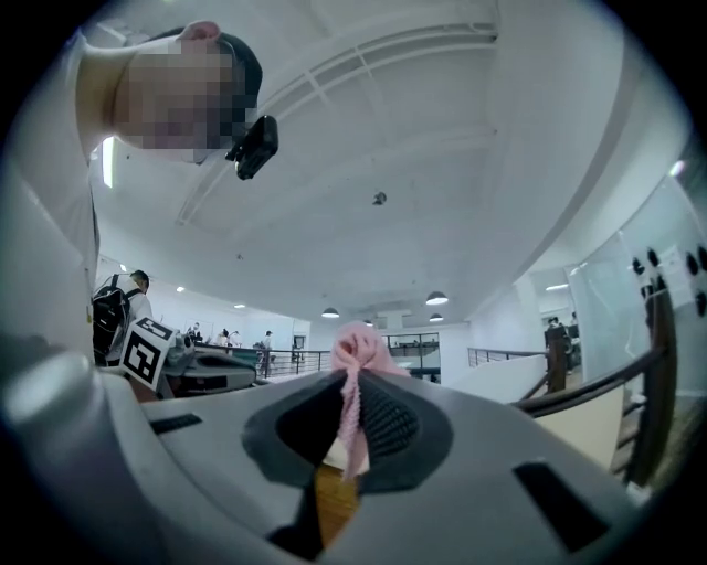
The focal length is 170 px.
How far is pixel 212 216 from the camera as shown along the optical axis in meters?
2.622

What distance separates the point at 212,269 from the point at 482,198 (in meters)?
5.766

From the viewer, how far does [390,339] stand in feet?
23.055

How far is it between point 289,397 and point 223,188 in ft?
11.465

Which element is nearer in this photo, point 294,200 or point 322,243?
point 294,200

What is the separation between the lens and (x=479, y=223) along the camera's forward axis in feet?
8.785

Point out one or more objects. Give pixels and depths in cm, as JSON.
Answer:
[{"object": "pink cloth", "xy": [357, 364], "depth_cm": 10.9}]

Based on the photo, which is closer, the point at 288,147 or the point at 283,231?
the point at 288,147

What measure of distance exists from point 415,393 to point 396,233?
11.704 feet

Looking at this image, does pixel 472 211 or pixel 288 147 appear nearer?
pixel 288 147

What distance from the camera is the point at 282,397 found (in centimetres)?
6.3

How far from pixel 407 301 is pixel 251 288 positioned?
5151mm

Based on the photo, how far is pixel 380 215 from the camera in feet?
9.678

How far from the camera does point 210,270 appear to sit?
3185 mm

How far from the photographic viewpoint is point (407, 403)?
0.064 metres

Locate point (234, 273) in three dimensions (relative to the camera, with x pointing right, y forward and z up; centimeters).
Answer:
(-297.9, 358.7, 32.9)

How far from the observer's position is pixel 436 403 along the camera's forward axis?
0.196 ft

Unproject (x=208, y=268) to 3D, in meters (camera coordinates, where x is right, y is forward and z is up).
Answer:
(-3.419, 3.123, 0.413)
